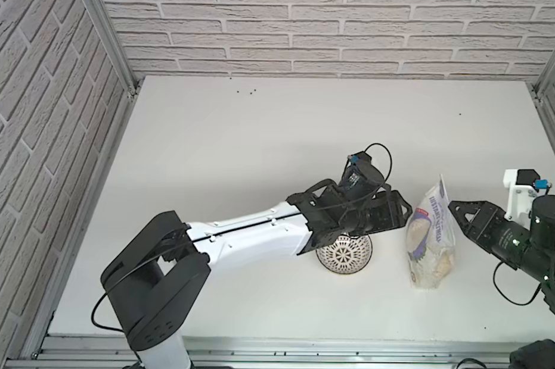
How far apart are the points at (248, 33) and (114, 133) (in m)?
0.45
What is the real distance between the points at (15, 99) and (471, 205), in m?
0.82
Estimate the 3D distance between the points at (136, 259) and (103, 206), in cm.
60.1
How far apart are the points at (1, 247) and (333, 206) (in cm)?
59.1
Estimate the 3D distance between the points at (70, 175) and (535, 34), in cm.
119.2
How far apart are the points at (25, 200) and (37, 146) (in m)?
0.11
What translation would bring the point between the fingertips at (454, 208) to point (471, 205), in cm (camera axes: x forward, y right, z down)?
-4.8, 1.2, -1.4
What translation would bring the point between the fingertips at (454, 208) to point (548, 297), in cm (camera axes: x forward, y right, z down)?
-19.6, 5.9, 8.0
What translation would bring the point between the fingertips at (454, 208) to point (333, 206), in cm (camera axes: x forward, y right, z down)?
-9.3, -21.6, -1.9
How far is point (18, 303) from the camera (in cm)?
80.2
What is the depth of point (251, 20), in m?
1.10
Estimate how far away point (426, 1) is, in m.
1.05
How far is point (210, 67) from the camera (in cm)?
121.7
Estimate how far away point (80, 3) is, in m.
1.02
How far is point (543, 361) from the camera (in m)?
0.66
